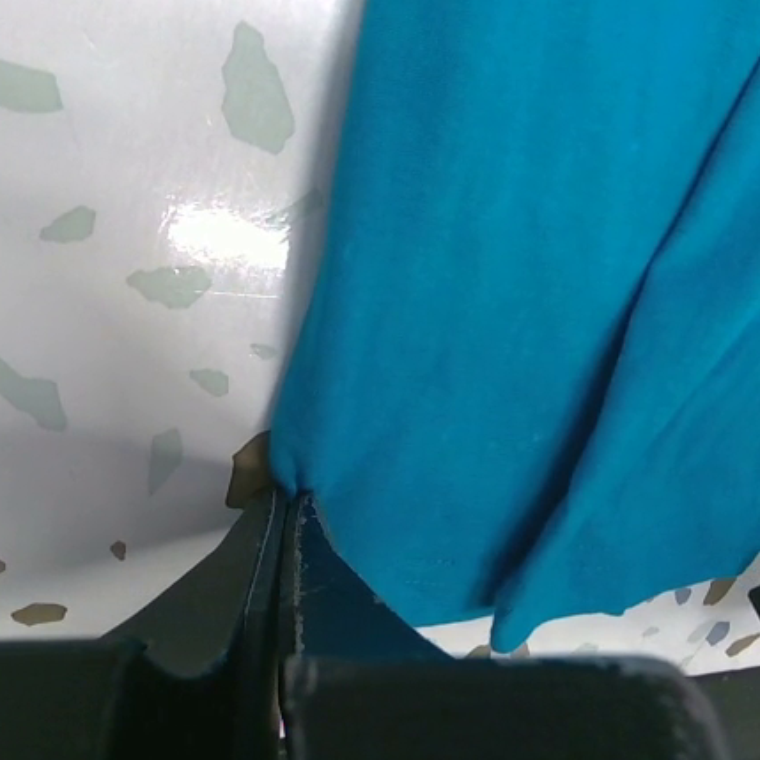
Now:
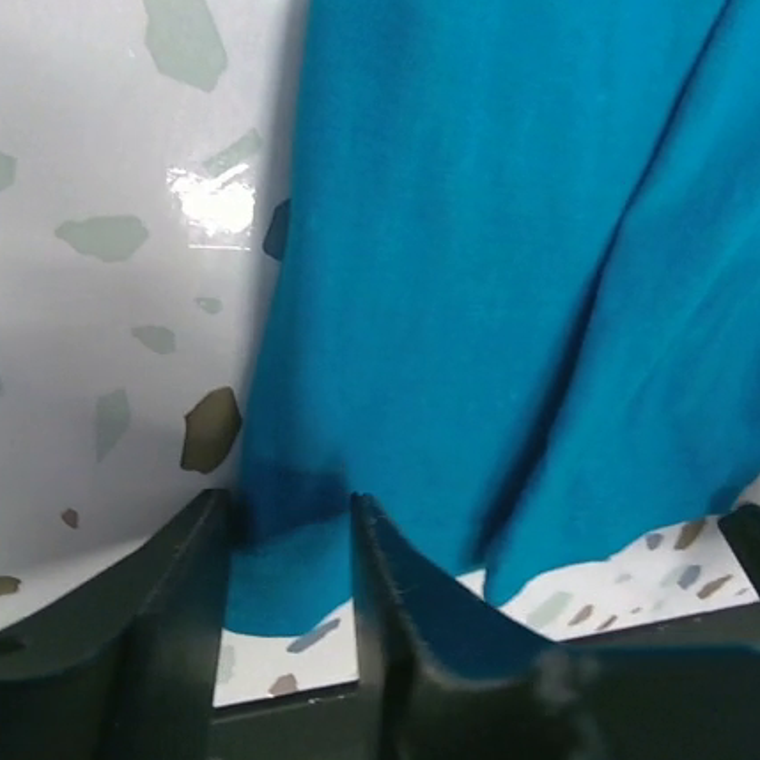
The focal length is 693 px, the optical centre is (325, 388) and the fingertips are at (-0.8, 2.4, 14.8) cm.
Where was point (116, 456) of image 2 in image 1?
[165, 491]
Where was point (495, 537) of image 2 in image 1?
[507, 581]
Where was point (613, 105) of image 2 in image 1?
[646, 155]
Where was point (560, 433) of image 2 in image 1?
[583, 477]
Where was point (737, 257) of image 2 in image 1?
out of view
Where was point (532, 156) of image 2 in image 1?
[568, 205]
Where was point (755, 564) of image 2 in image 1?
out of view
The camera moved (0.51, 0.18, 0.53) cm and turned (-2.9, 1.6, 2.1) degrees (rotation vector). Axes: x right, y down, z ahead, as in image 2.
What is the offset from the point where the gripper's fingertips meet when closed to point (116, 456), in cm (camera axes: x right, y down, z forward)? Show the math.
Match in image 1: (165, 491)
Lens distortion: small
Corrected for the turn = (165, 491) rotated by (2.9, -1.6, -2.1) degrees = (149, 462)
Parallax in x = 149 - 116 = 33 px
Pixels from centre = 149 - 325 = -176 px
Depth = (focal length · move right - pixels from centre · move ahead) / parallax = (693 · 0.51 - (-176) · 0.53) / 33 = (353.43 - (-93.28)) / 33 = 446.71 / 33 = 13.5 cm
Right of the camera = (x - centre x) · depth / focal length = (116 - 325) · 13.5 / 693 = -4.1 cm
Down from the camera = (y - centre y) · depth / focal length = (456 - 388) · 13.5 / 693 = 1.3 cm
Offset = (right, down, depth) - fingertips = (-4.1, 1.3, 13.5) - (-0.8, 2.4, 14.8) = (-3.3, -1.1, -1.3) cm
If I closed now, would that point be between the fingertips? maybe
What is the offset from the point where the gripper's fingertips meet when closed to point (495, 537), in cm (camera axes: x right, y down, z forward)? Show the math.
Match in image 1: (507, 581)
Lens distortion: small
Corrected for the turn = (507, 581) rotated by (2.9, -1.6, -2.1) degrees = (491, 536)
Parallax in x = 491 - 495 = -4 px, too small to triangulate
Depth by eye ≈ 19.2 cm
Right of the camera = (x - centre x) · depth / focal length = (495 - 325) · 19.2 / 693 = 4.7 cm
Down from the camera = (y - centre y) · depth / focal length = (537 - 388) · 19.2 / 693 = 4.1 cm
Offset = (right, down, depth) - fingertips = (4.7, 4.1, 19.2) - (-0.8, 2.4, 14.8) = (5.5, 1.7, 4.4) cm
If I closed now, would that point be between the fingertips? no
